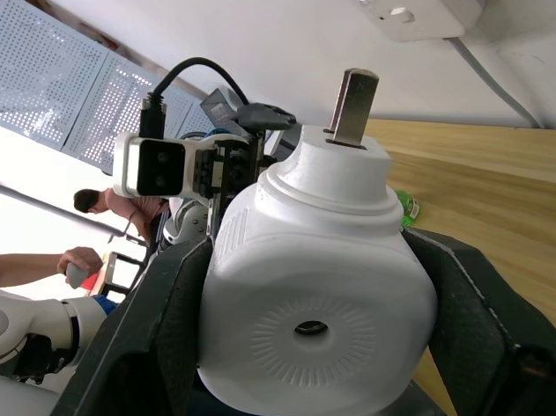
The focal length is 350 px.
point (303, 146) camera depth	8 centimetres
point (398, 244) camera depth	8 centimetres
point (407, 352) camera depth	8 centimetres
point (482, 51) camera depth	30 centimetres
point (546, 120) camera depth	35 centimetres
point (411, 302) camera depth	7 centimetres
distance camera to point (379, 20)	30 centimetres
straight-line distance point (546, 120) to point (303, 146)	39 centimetres
